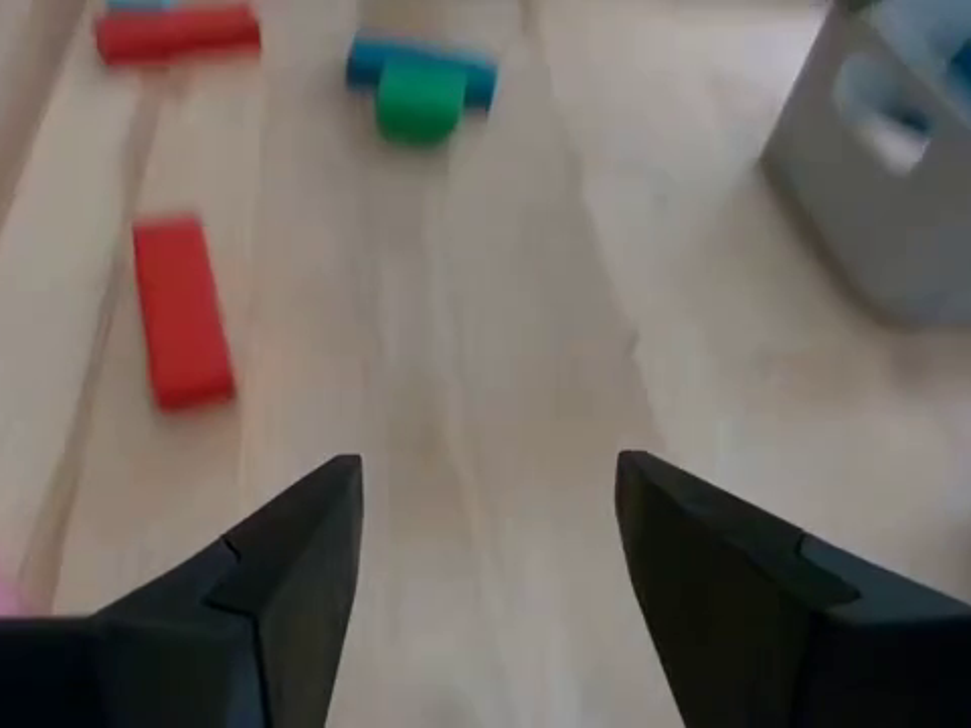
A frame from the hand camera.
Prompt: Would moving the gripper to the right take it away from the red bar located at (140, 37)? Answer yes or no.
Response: yes

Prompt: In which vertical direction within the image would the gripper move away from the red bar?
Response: down

